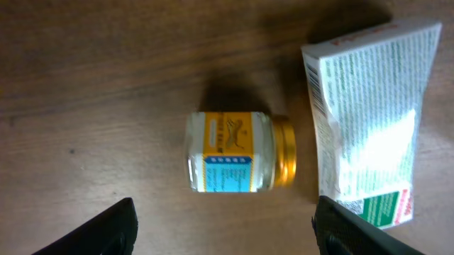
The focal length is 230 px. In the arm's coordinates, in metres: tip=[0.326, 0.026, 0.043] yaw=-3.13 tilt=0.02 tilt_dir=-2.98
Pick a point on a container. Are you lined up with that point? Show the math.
Container: pixel (240, 145)
Going straight down, the gripper lands at: (225, 185)
Error right in the image ≈ 0.006 m
Error up in the image ≈ 0.020 m
Image right, in the arm's axes = (cos(yaw), sin(yaw)) = (cos(-3.13), sin(-3.13)) = (-1.000, -0.012)
Image up, in the arm's axes = (-sin(yaw), cos(yaw)) = (0.012, -1.000)
Move = error right · image right + error up · image up = 0.006 · (-1.000, -0.012) + 0.020 · (0.012, -1.000) = (-0.006, -0.020) m
New position = tip + move = (0.326, 0.026) + (-0.006, -0.020) = (0.320, 0.006) m
Length of the move = √((-0.006)² + (-0.020)²) = 0.021 m
Lined up (within 0.02 m)? 0.021 ≥ 0.02, so no
